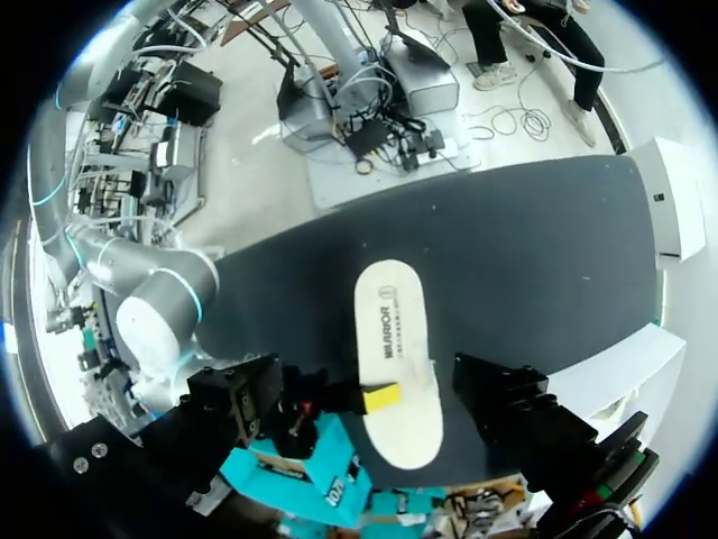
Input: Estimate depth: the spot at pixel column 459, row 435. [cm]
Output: 37.2
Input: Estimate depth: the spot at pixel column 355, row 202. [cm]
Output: 107.9
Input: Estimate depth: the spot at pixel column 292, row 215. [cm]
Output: 123.2
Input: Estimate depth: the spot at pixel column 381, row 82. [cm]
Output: 72.9
